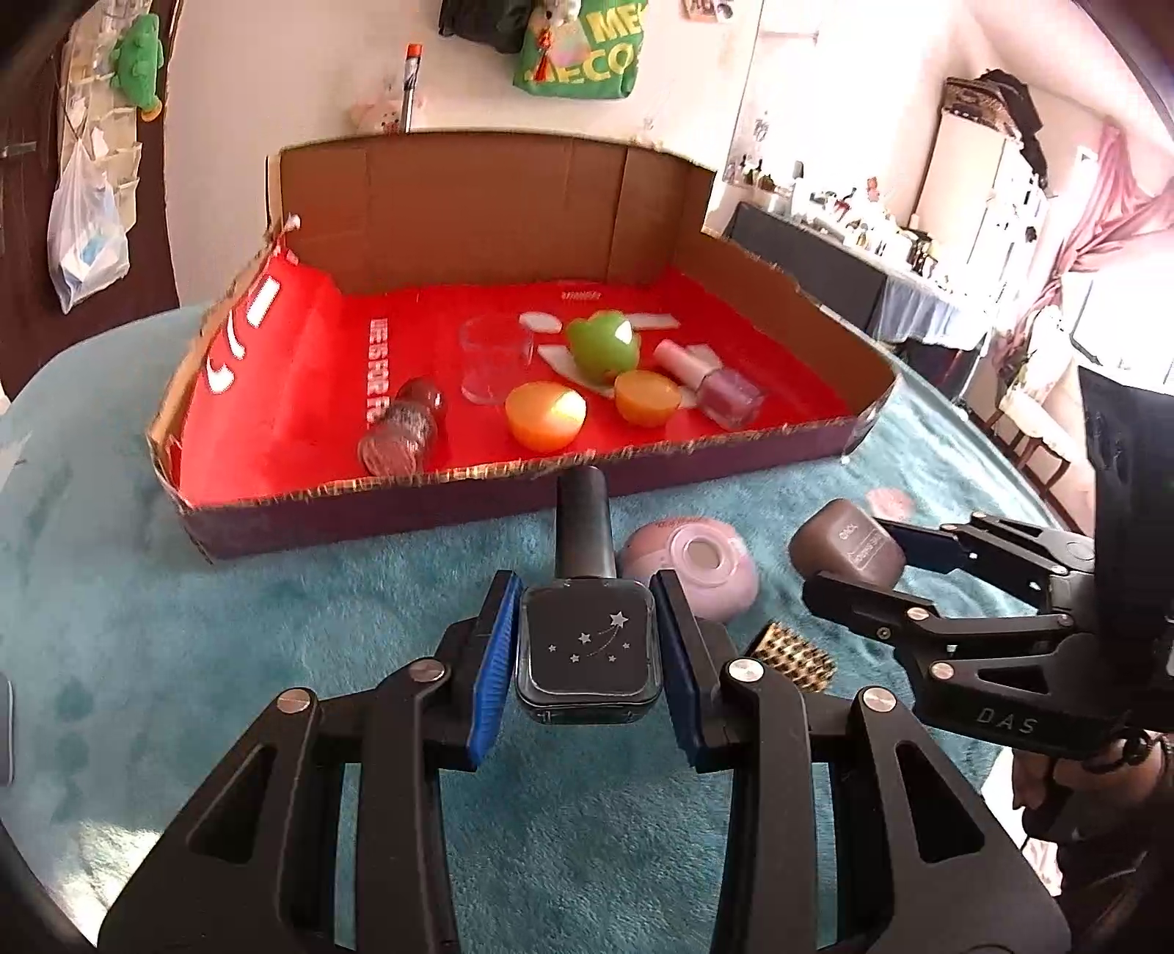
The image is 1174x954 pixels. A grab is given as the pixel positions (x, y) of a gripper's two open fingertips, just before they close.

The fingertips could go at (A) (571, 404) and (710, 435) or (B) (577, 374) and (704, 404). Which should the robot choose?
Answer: A

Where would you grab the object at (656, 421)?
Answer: [[594, 395], [692, 425]]

